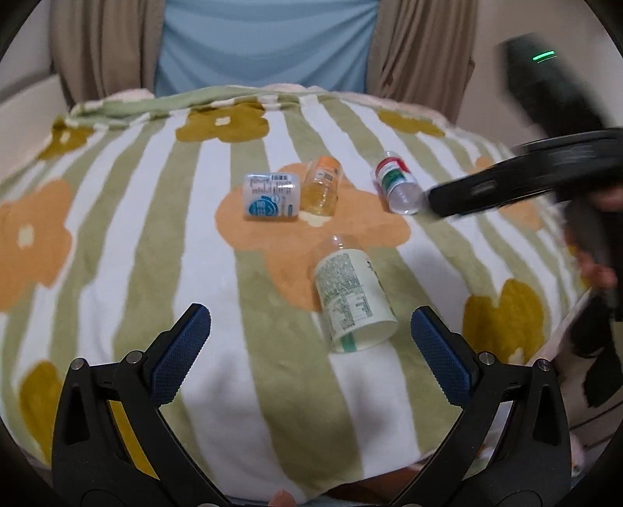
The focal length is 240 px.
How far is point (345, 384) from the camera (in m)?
0.19
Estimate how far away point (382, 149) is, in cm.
53.0
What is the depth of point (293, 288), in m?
0.26
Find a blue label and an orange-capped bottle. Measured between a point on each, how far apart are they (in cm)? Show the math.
Blue label: at (264, 206), depth ≈ 31.1 cm
Orange-capped bottle: at (319, 189), depth ≈ 32.8 cm
Offset in the image plane ≈ 7.7 cm
Depth offset = 32.8 − 31.1 = 1.7 cm
Total distance = √(offset in the image plane² + depth offset²) = √(7.7² + 1.7²) = 7.9 cm
